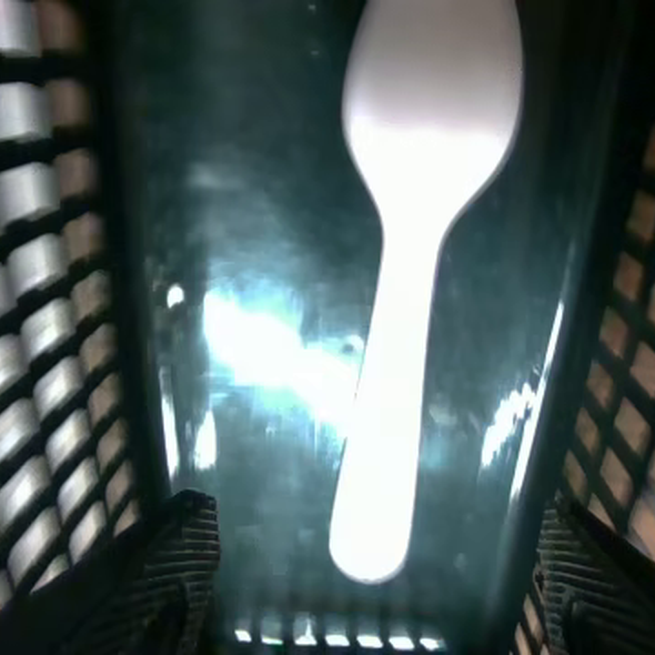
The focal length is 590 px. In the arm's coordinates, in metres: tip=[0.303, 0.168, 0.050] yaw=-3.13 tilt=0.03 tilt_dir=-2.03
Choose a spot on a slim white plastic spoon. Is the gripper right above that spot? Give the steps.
Slim white plastic spoon: pixel (435, 64)
Where the gripper would land: (372, 376)
Gap right in the image ≈ 0.012 m
Gap up in the image ≈ 0.071 m
Image right, in the arm's axes = (cos(yaw), sin(yaw)) = (cos(-3.13), sin(-3.13)) = (-1.000, -0.012)
Image up, in the arm's axes = (-sin(yaw), cos(yaw)) = (0.012, -1.000)
Move = gap right * image right + gap up * image up = 0.012 * (-1.000, -0.012) + 0.071 * (0.012, -1.000) = (-0.011, -0.071) m
Target = tip + move = (0.303, 0.168) + (-0.011, -0.071) = (0.292, 0.097) m
Length of the move = sqrt((-0.011)^2 + (-0.071)^2) = 0.072 m
Lined up (within 0.02 m)? 0.072 >= 0.02, so no
